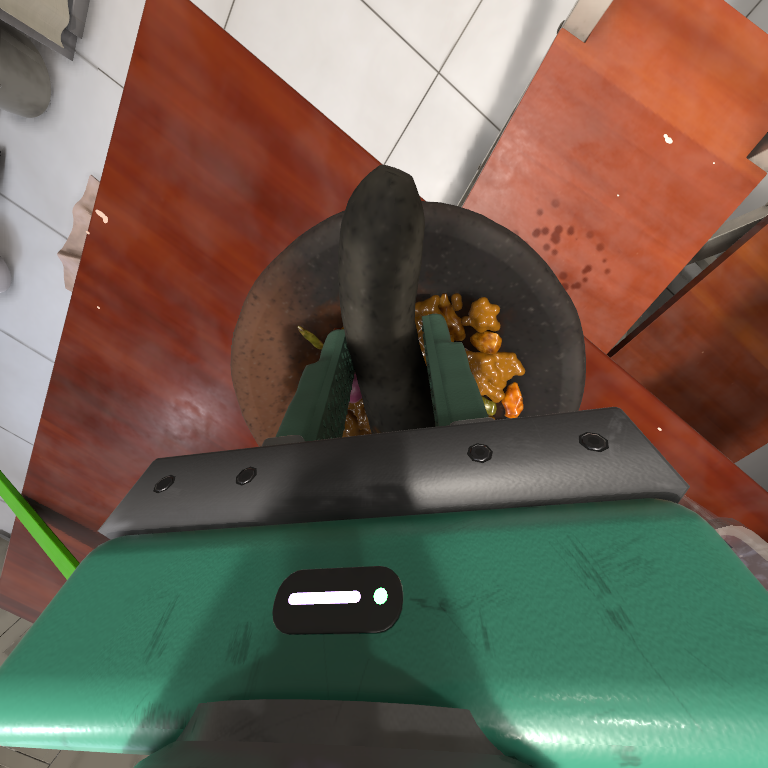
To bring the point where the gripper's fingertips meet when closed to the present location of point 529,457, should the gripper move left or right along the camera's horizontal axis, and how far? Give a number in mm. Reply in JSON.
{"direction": "right", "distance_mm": 26}

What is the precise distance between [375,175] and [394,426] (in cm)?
9.9

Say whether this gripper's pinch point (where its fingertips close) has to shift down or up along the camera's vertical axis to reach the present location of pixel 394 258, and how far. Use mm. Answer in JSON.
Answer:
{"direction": "up", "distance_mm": 22}

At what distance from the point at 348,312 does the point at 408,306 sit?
2.5 centimetres

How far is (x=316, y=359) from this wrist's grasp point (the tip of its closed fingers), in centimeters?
7.6

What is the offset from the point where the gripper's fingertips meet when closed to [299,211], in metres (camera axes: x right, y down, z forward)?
(-0.063, -0.102, 0.063)

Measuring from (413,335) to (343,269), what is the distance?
0.134ft

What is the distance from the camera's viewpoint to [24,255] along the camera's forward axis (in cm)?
102.3

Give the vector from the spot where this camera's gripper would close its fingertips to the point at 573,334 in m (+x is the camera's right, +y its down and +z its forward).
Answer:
(0.102, -0.005, 0.013)

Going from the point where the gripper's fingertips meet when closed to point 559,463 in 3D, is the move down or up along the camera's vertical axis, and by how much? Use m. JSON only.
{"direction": "down", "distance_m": 0.037}

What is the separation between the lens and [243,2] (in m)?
0.729

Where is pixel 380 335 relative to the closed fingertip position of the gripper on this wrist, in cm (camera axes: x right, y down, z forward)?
(-0.3, 0.2, -2.8)

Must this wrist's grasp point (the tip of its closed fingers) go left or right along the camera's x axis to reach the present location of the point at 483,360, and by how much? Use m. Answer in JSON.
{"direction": "right", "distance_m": 0.061}

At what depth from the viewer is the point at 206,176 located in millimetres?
212

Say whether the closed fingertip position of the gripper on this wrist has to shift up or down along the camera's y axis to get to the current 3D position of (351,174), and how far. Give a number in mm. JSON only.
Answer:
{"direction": "up", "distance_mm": 120}

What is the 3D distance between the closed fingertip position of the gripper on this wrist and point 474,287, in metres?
0.064

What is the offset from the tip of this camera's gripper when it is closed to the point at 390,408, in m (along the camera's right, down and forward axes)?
(0.001, 0.034, -0.012)

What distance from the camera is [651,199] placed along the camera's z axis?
433 millimetres

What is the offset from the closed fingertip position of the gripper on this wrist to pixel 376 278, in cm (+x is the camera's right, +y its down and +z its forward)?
(-0.4, -1.6, -4.3)

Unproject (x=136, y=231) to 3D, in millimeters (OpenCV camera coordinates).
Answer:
(-192, -118, 231)
